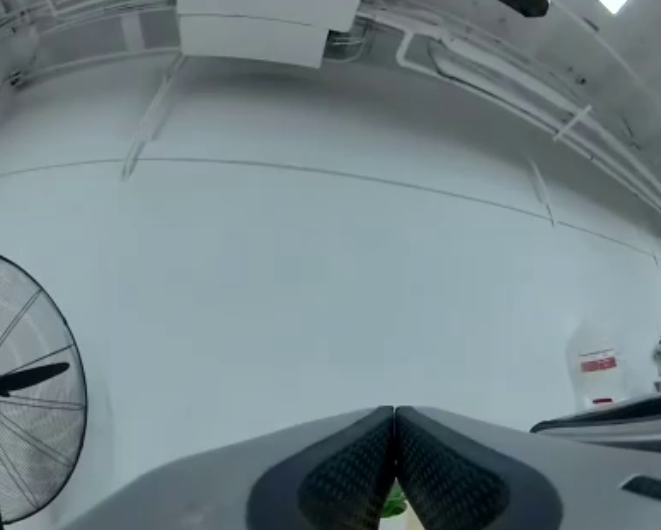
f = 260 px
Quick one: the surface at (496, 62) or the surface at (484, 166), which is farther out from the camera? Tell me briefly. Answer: The surface at (484, 166) is deeper.
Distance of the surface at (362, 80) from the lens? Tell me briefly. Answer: Depth: 66.5 inches.
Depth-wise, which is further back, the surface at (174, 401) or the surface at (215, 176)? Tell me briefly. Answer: I think the surface at (215, 176).
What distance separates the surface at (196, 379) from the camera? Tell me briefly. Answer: Looks like 31.2 inches.
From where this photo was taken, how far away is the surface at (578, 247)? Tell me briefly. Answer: About 53.0 inches from the camera.
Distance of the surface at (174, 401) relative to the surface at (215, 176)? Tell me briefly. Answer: My estimate is 36.1 inches.
